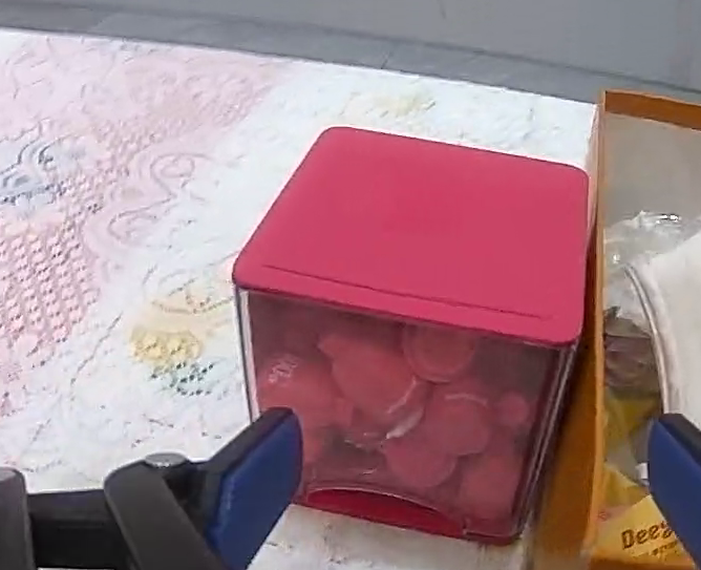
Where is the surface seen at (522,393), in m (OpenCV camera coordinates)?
(0.057, 0.036, 0.258)

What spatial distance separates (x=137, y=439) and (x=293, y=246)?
13.9 cm

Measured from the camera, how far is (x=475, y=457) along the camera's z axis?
0.282 m

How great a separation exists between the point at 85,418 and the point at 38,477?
0.130 ft

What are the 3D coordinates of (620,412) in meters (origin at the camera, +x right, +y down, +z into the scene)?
(0.119, 0.058, 0.335)

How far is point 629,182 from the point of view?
0.418 metres

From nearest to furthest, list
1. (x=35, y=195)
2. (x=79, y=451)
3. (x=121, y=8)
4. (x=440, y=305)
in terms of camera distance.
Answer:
(x=440, y=305)
(x=79, y=451)
(x=35, y=195)
(x=121, y=8)

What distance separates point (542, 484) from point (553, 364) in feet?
0.222

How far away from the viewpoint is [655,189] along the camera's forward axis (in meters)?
0.416

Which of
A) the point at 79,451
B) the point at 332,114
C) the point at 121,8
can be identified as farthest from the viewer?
the point at 121,8

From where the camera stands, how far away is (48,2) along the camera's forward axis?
1.993 metres

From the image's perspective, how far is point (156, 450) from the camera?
1.137ft

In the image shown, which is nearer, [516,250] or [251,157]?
[516,250]

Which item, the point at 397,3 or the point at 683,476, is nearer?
the point at 683,476

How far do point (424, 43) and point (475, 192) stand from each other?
5.187ft

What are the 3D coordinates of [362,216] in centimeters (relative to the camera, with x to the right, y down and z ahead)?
(0.4, -2.5, 28.8)

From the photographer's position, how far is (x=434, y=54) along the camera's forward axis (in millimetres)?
1754

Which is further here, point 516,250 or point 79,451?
point 79,451

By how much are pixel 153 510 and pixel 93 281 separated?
1.205 ft

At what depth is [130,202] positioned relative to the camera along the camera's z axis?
50.1 cm

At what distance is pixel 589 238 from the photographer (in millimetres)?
296

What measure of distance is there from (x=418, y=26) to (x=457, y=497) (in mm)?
1628

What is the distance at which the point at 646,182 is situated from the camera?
16.34 inches
